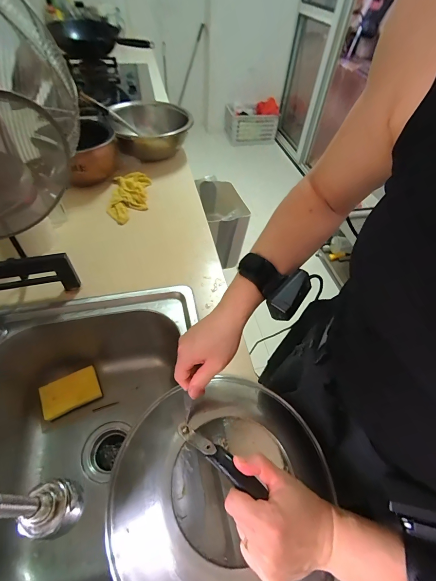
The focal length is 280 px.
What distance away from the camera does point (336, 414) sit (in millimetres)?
349

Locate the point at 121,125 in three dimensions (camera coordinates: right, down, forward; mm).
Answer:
(-317, -544, 926)

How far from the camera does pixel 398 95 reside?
20.6 cm

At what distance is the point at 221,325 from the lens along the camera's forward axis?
365 mm

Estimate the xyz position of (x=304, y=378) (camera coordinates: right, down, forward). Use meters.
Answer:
(0.130, 0.133, 0.421)

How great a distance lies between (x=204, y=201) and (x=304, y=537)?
2.879 feet

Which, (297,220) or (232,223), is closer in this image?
(297,220)

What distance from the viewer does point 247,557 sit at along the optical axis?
27.6cm

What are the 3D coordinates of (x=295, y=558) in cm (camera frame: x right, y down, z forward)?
(7.1, 24.6, 25.8)

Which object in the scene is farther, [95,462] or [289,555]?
[95,462]

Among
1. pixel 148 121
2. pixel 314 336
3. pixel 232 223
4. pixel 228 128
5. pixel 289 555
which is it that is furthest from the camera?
pixel 228 128

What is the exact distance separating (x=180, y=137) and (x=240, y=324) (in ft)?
2.448

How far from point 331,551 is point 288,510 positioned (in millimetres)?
57

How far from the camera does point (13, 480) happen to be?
0.607m

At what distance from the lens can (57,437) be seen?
58.5 centimetres

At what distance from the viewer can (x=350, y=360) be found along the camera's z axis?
0.352 metres

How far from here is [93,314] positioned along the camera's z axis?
0.554 metres

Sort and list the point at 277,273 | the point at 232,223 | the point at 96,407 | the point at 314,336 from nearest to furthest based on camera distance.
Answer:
the point at 277,273 → the point at 314,336 → the point at 96,407 → the point at 232,223

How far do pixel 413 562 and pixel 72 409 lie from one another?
1.992 feet

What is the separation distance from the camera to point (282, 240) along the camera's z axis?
374 millimetres

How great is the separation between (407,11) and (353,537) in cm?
43.4

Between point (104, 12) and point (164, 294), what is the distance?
227.3cm

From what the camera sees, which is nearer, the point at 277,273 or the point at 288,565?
the point at 288,565
